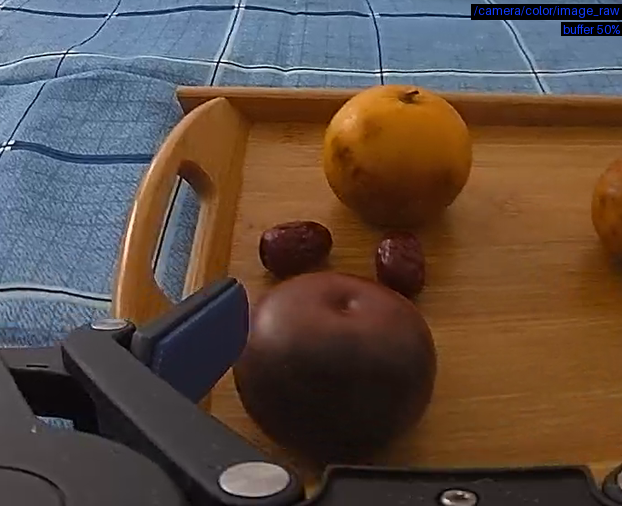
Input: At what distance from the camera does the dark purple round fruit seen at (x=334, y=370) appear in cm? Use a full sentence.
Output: By my estimate, the dark purple round fruit seen at (x=334, y=370) is 19.6 cm from the camera.
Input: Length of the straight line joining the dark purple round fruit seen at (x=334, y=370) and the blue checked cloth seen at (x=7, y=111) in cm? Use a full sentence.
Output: Measured point to point, the dark purple round fruit seen at (x=334, y=370) and the blue checked cloth seen at (x=7, y=111) are 29.8 cm apart.
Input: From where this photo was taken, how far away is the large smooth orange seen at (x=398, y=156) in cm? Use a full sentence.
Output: The image puts the large smooth orange seen at (x=398, y=156) at a depth of 27.7 cm.
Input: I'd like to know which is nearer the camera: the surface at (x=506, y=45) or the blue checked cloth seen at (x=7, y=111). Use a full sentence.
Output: When the surface at (x=506, y=45) and the blue checked cloth seen at (x=7, y=111) are compared by distance to the camera, the closer is the blue checked cloth seen at (x=7, y=111).
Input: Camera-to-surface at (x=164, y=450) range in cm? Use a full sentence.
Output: The surface at (x=164, y=450) lies at roughly 7.4 cm from the camera.
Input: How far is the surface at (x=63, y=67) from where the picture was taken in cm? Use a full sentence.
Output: From the viewpoint of this photo, the surface at (x=63, y=67) is 41.5 cm away.
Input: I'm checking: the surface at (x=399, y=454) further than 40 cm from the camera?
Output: no
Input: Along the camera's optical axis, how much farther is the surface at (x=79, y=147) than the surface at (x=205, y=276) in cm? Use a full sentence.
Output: The difference in camera distance, the surface at (x=79, y=147) minus the surface at (x=205, y=276), is 9.1 cm.
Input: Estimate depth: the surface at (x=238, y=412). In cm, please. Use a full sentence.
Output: The z-distance from the camera to the surface at (x=238, y=412) is 22.8 cm.
